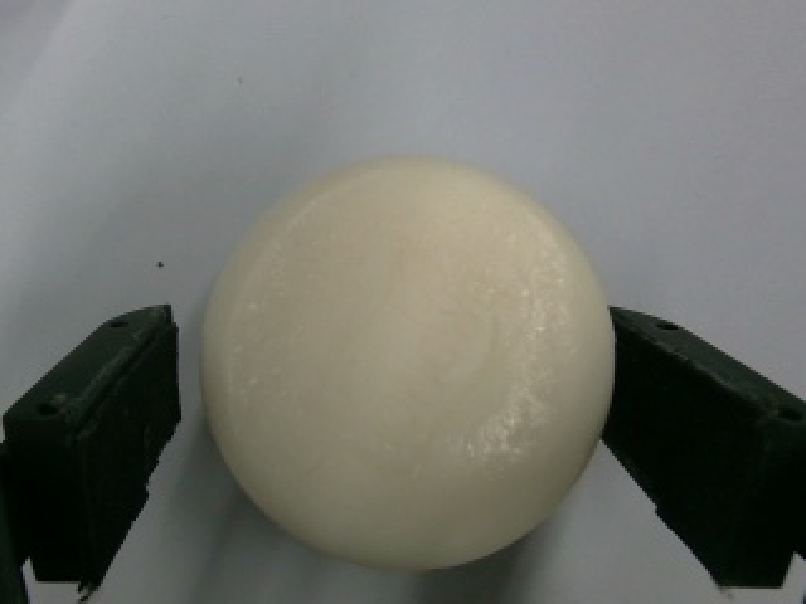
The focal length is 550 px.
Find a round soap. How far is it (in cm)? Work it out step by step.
Position in the image: (406, 341)
Endpoints: (202, 363), (613, 363)
Apparent size = 613 - 202 = 411 px
Real size ~ 5.9 cm
Depth = focal length * real size / apparent size = 550 * 5.9 / 411 = 7.9 cm
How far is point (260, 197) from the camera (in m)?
0.124
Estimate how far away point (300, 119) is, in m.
0.127
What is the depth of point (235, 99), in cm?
12.8
